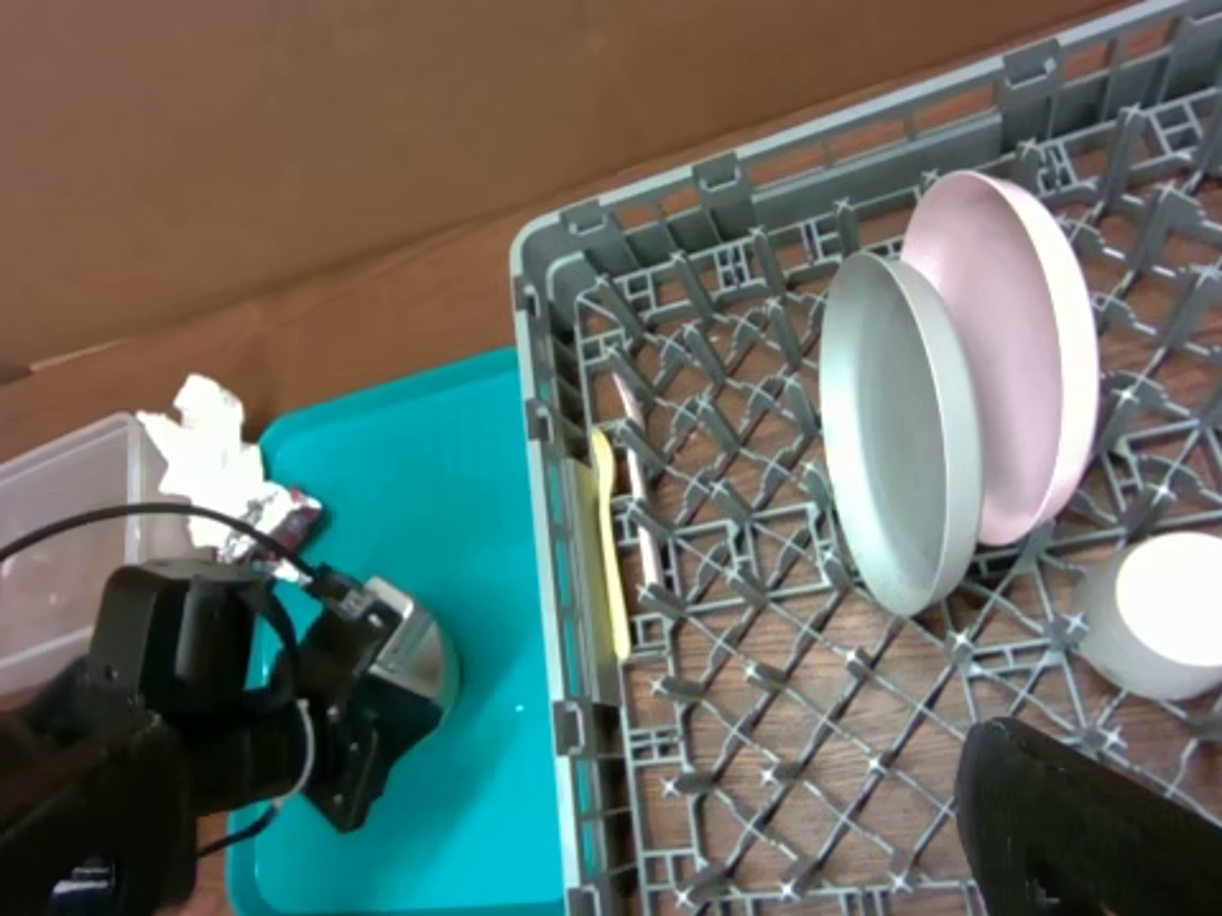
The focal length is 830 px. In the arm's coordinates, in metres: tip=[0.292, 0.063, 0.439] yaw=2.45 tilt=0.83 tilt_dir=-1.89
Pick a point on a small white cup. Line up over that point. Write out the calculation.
Small white cup: at (1179, 600)
Spot straight below the gripper: (856, 744)
Error right in the picture ≈ 0.148 m
Error up in the picture ≈ 0.059 m
Picture right, in the arm's axes = (cos(yaw), sin(yaw)) = (cos(2.45), sin(2.45)) = (-0.770, 0.638)
Picture up, in the arm's axes = (-sin(yaw), cos(yaw)) = (-0.638, -0.770)
Move = error right × picture right + error up × picture up = 0.148 × (-0.770, 0.638) + 0.059 × (-0.638, -0.770) = (-0.152, 0.049) m
Target = tip + move = (0.292, 0.063) + (-0.152, 0.049) = (0.140, 0.112) m
Distance to move = √((-0.152)² + 0.049²) = 0.160 m
Lined up already (within 0.02 m)? 0.160 ≥ 0.02, so no
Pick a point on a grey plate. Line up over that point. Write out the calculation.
Grey plate: at (896, 391)
Spot straight below the gripper: (856, 744)
Error right in the picture ≈ 0.046 m
Error up in the picture ≈ 0.177 m
Picture right, in the arm's axes = (cos(yaw), sin(yaw)) = (cos(2.45), sin(2.45)) = (-0.770, 0.638)
Picture up, in the arm's axes = (-sin(yaw), cos(yaw)) = (-0.638, -0.770)
Move = error right × picture right + error up × picture up = 0.046 × (-0.770, 0.638) + 0.177 × (-0.638, -0.770) = (-0.148, -0.107) m
Target = tip + move = (0.292, 0.063) + (-0.148, -0.107) = (0.144, -0.044) m
Distance to move = √((-0.148)² + (-0.107)²) = 0.183 m
Lined up already (within 0.02 m)? 0.183 ≥ 0.02, so no
